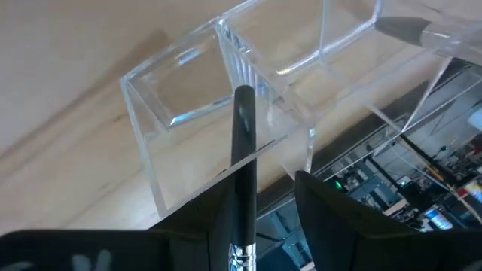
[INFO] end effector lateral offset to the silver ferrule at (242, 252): 1.0 cm to the left.
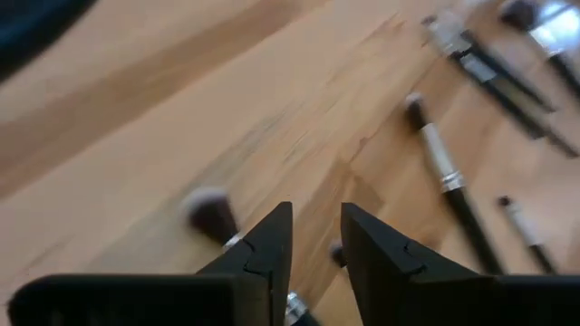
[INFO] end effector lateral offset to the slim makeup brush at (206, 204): 5.3 cm to the left.
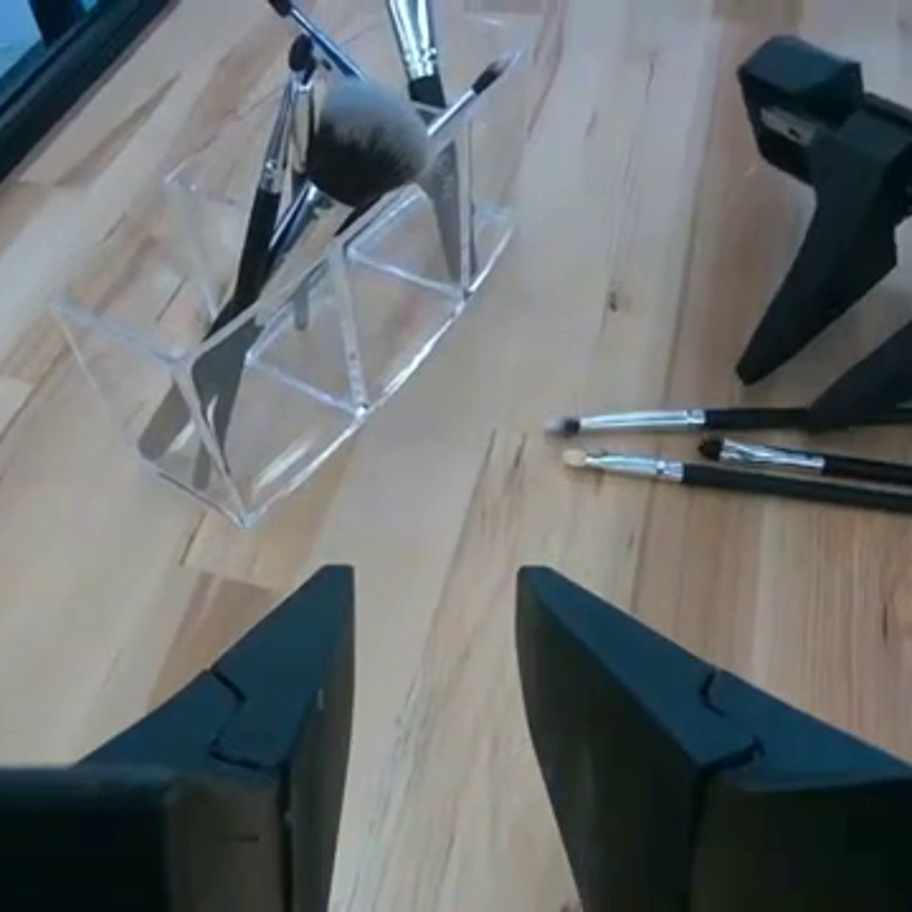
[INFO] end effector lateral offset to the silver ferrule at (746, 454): 11.0 cm to the right.
